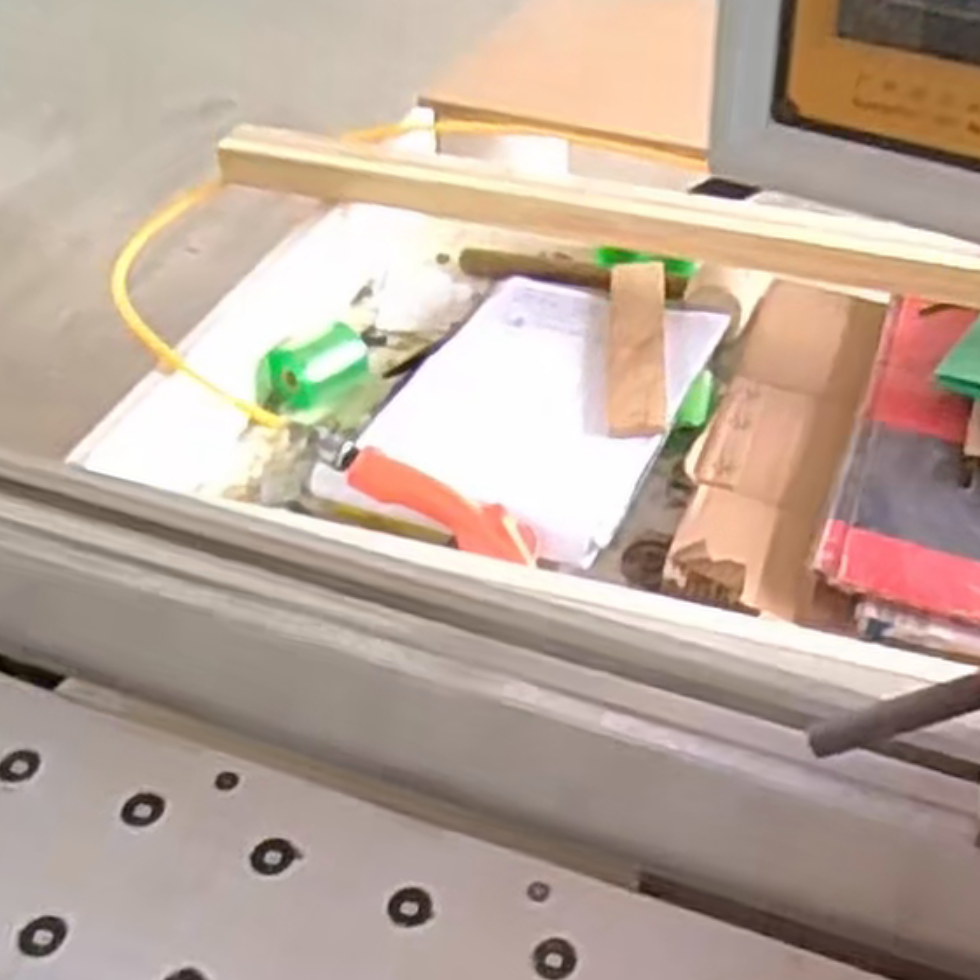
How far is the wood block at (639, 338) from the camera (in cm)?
108.0
